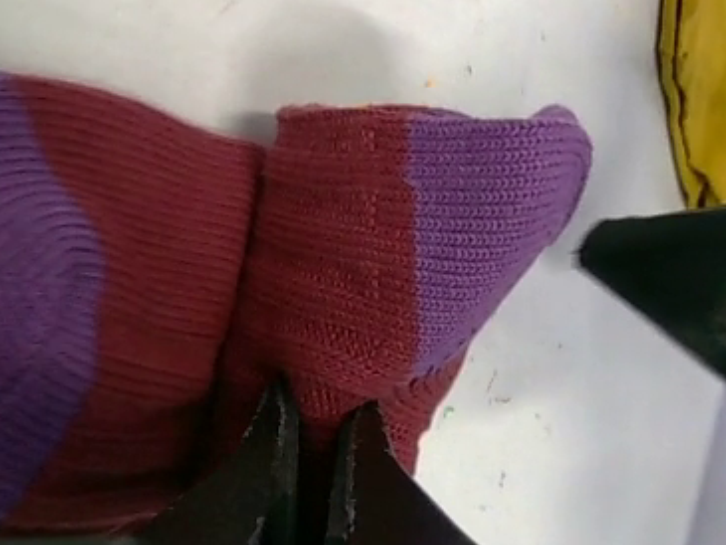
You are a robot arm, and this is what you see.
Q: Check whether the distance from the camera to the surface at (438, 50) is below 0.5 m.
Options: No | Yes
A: Yes
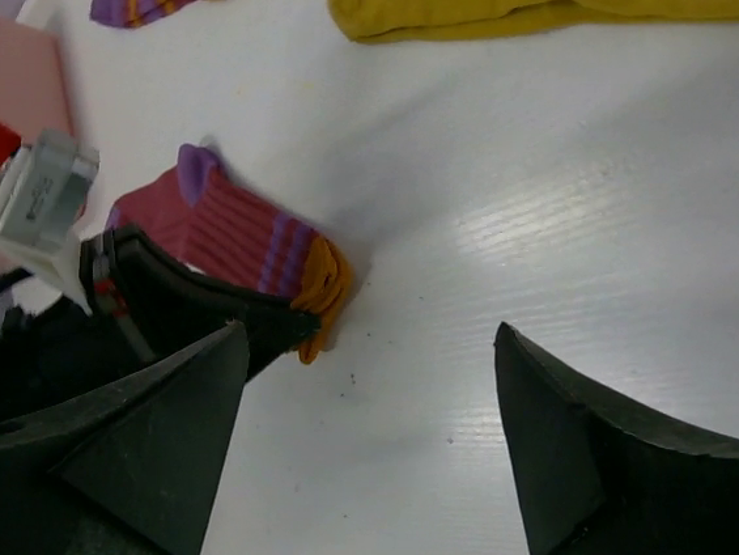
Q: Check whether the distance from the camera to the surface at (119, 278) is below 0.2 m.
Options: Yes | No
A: No
